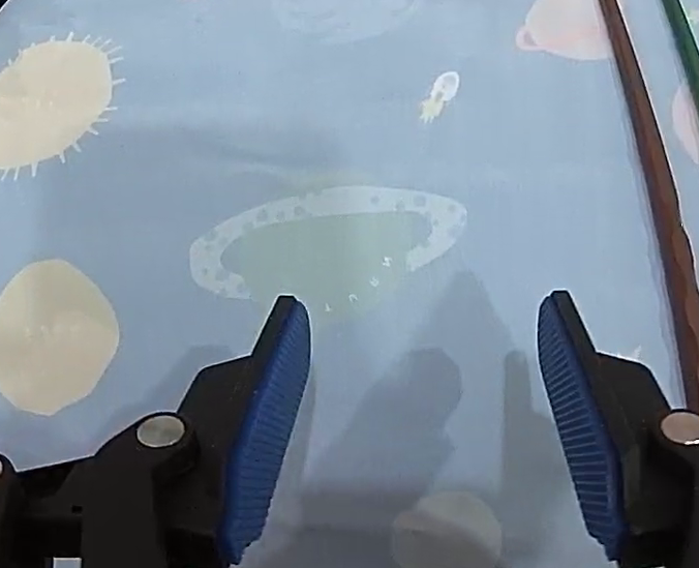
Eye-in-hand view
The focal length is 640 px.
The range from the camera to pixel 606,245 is 0.158 m.
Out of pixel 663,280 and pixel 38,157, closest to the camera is pixel 663,280.
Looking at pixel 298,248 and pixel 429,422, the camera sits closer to pixel 429,422.
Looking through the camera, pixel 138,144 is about 0.194 m away.
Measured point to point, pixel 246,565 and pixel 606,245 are 0.121 m apart.
